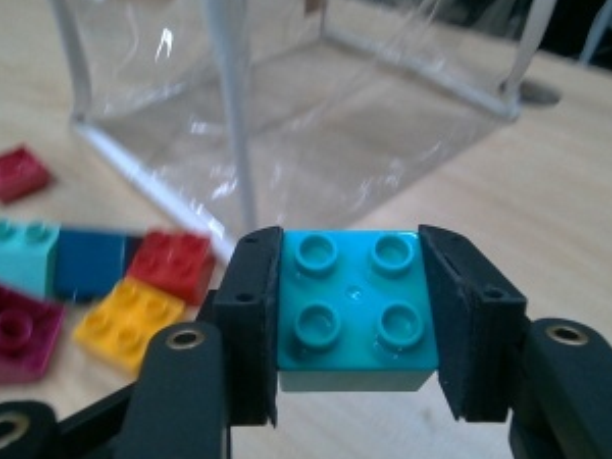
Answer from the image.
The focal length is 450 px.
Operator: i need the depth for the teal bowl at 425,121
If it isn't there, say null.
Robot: null
Operator: Can the camera see the teal four-stud brick right now? (Y/N)
Robot: Y
